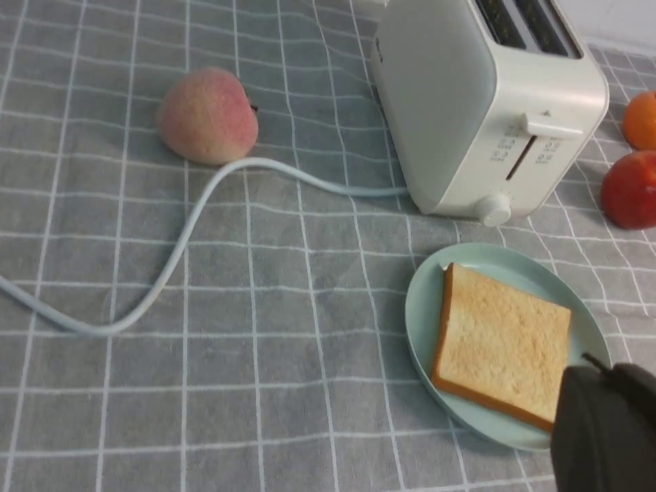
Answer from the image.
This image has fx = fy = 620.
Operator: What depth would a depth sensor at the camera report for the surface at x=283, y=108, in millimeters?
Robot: Looks like 595 millimetres.
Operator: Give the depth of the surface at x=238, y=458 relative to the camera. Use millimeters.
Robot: It's 388 millimetres away.
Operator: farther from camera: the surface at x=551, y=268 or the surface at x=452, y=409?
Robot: The surface at x=551, y=268 sits farther back.
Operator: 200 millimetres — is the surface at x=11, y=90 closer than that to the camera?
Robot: No
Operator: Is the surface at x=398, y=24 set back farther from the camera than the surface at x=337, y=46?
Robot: No
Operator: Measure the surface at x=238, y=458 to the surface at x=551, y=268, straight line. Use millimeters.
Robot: About 328 millimetres.
